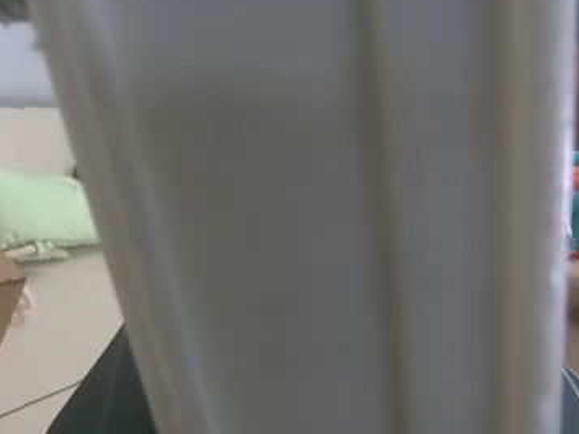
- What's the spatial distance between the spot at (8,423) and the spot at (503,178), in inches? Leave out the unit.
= 14.1
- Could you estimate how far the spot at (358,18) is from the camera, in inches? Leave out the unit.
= 2.1
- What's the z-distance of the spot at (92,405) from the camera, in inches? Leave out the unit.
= 2.7
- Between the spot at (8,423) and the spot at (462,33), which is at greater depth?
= spot at (8,423)
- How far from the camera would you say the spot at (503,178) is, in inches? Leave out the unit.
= 2.3
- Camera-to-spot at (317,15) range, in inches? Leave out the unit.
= 2.1
